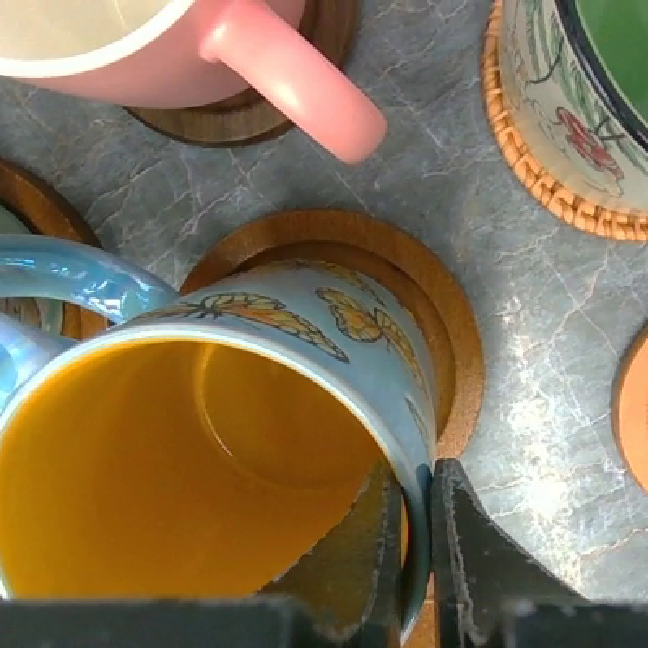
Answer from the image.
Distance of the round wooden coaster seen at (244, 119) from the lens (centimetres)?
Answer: About 22.1 centimetres
